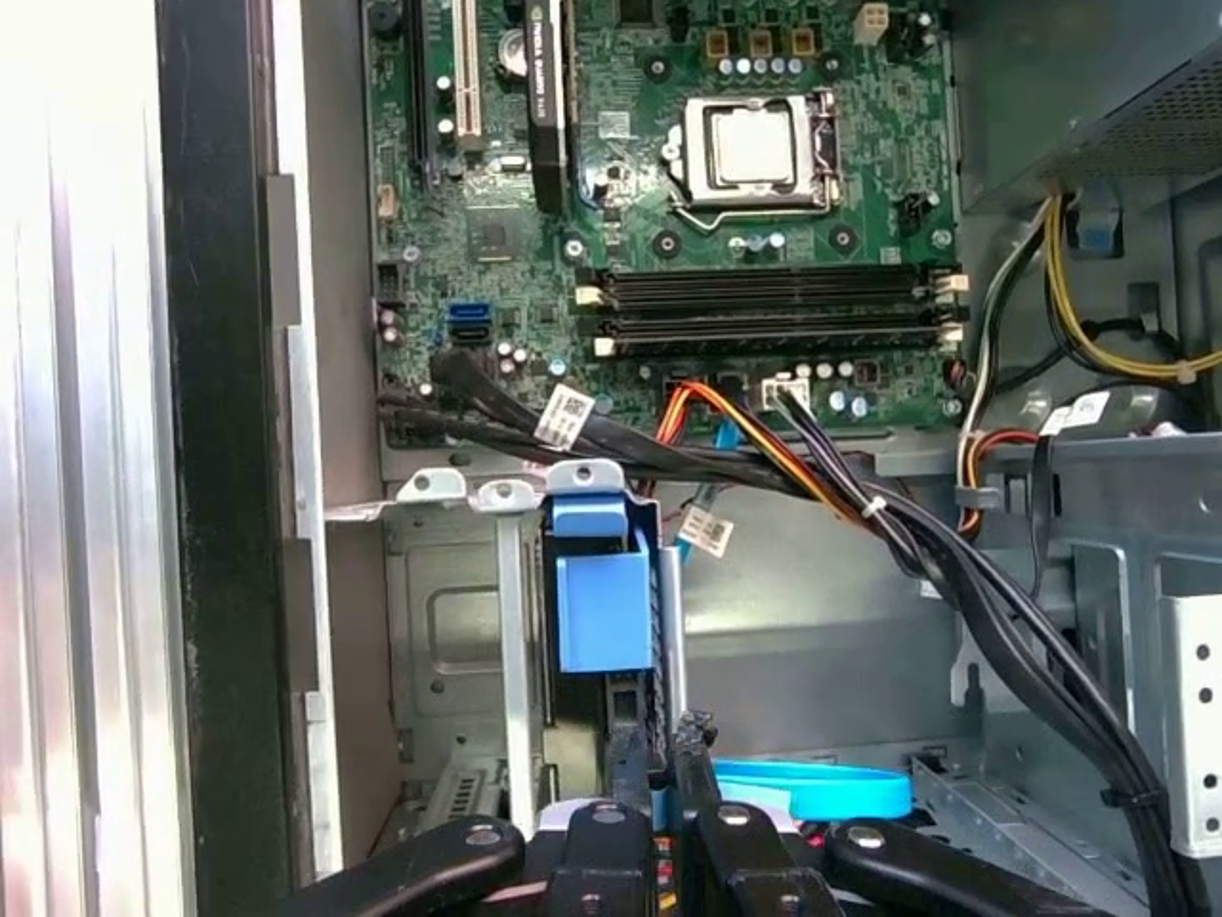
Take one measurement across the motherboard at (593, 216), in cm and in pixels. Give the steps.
Real span ≈ 24.7 cm
Endpoints: (373, 216), (955, 216)
Apparent span = 955 - 373 = 582 px
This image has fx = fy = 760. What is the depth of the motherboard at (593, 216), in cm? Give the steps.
Distance from the camera = focal length × real span / apparent span = 760 × 24.7 / 582 = 32.3 cm
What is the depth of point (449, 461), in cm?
31.8
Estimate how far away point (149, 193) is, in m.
0.32
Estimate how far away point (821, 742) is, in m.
0.34
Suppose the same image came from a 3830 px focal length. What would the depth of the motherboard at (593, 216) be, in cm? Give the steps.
Distance from the camera = focal length × real span / apparent span = 3830 × 24.7 / 582 = 162.5 cm
